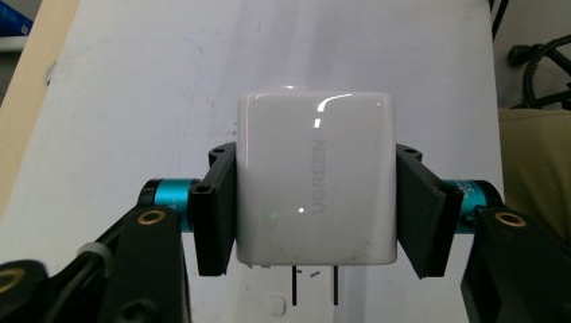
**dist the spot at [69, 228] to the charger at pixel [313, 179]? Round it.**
The distance separating the spot at [69, 228] and the charger at pixel [313, 179] is roughly 32 centimetres.

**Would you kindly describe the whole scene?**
A black gripper with teal parts is holding a white UGREEN charger between its two jaws. Below it is a white surface with a few small dark specks and a light wood-coloured strip along the left. Some black cables or equipment and a tan item can be seen at the right edge.

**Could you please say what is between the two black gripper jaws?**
A white charger

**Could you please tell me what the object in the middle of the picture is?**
It is a white UGREEN charger with two metal prongs.

